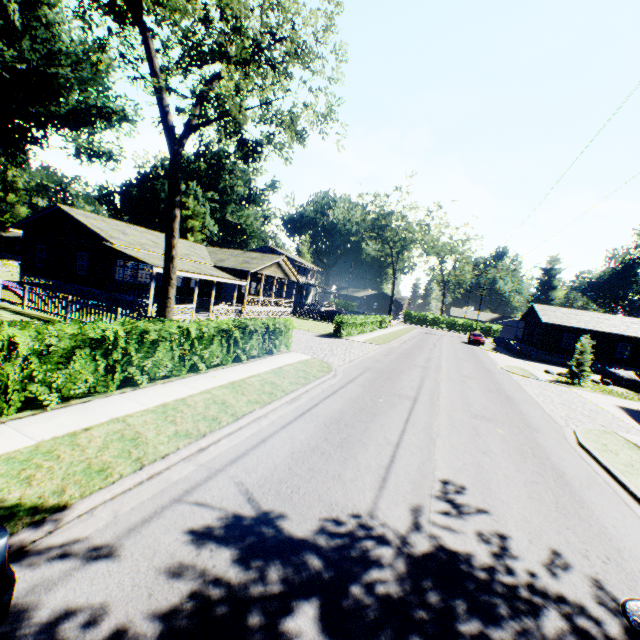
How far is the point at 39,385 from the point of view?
6605 millimetres

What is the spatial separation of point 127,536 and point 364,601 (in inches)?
120

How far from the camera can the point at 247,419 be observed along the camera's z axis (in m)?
7.90

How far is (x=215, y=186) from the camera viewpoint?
2477 inches

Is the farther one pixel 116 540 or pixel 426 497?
pixel 426 497

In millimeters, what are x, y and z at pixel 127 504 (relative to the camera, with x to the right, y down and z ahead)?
(-2789, 2673, 4637)

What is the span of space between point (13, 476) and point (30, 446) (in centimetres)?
89

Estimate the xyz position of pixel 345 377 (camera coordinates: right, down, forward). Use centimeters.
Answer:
(112, 253, 1409)

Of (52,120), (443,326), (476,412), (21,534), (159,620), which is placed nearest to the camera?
(159,620)

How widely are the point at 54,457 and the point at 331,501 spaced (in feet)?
15.1

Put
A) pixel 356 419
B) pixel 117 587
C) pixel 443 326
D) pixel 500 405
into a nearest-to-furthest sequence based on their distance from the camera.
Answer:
1. pixel 117 587
2. pixel 356 419
3. pixel 500 405
4. pixel 443 326

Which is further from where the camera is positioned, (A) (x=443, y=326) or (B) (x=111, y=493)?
(A) (x=443, y=326)

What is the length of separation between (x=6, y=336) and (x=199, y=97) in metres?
11.6

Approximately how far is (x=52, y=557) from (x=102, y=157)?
5464cm

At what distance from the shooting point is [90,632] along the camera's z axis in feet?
9.77

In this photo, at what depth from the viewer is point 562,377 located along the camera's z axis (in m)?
25.9

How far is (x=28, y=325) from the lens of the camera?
666 centimetres

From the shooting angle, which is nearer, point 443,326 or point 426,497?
point 426,497

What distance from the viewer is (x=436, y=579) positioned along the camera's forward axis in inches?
165

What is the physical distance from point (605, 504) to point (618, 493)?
3.48ft

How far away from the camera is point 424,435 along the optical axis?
29.6ft

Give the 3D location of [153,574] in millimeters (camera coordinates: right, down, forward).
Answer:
(-1894, 2895, 3641)

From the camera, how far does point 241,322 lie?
12914mm
